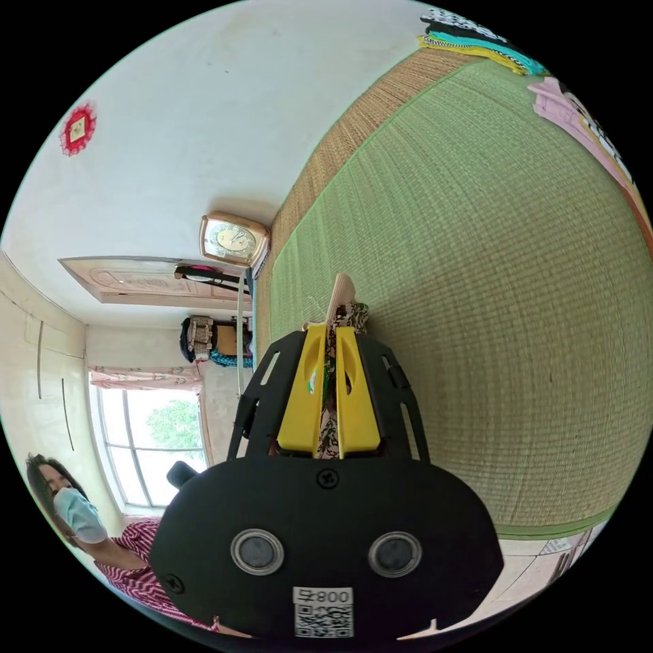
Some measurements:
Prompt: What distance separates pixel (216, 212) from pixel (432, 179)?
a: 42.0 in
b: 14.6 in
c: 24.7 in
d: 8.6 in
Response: a

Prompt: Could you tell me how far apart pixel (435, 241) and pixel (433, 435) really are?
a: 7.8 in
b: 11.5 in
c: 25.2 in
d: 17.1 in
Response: b

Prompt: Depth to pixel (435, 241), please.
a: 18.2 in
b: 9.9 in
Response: b

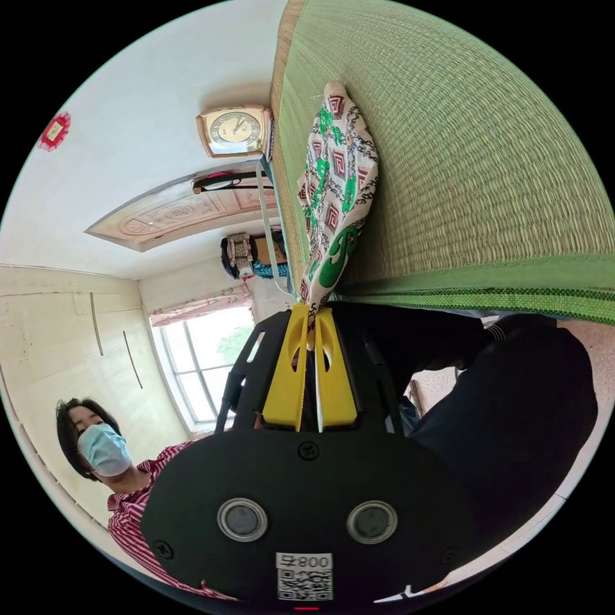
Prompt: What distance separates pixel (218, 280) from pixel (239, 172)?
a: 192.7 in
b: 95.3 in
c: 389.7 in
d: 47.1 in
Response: b

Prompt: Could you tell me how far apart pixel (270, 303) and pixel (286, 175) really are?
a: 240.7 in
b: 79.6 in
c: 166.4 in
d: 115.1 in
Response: d

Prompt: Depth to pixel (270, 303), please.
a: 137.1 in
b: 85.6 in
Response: a

